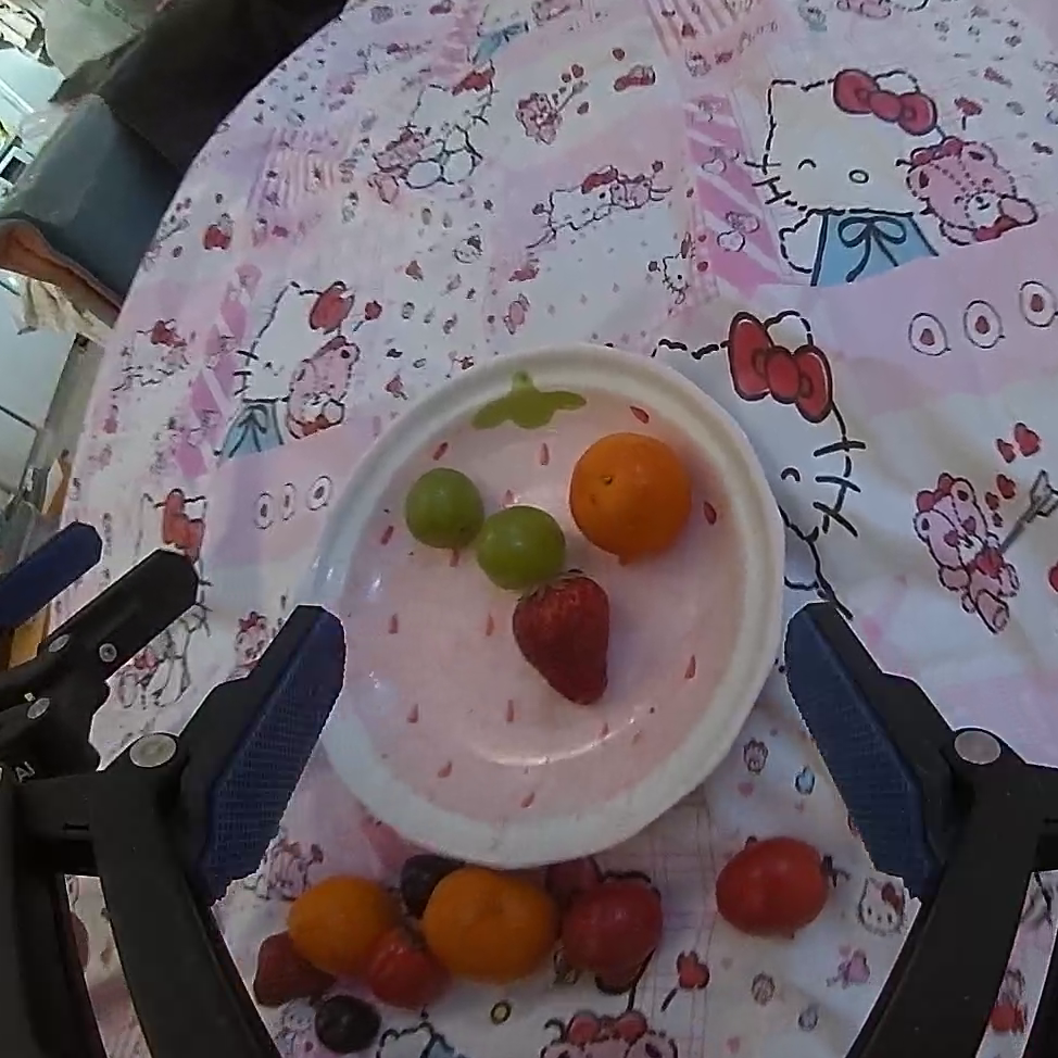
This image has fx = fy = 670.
Q: Would the red tomato at (775, 882) be right of centre in a horizontally flipped copy of this image? Format: JSON
A: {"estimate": "no"}
Q: If a scanner bar swept this photo starting at its right side, which would it pass over later, the strawberry at (564, 617) or the red tomato at (775, 882)? Format: JSON
A: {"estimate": "the strawberry"}
Q: Sorting objects by depth in ascending order, with depth measured from the camera, which comes first, the orange at (630, 494) or the red tomato at (775, 882)? Format: JSON
A: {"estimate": "the red tomato"}
Q: Suppose you list the objects from nearest to farthest relative to the camera. Is the red tomato at (775, 882) listed later than the strawberry at (564, 617)? Format: JSON
A: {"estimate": "no"}
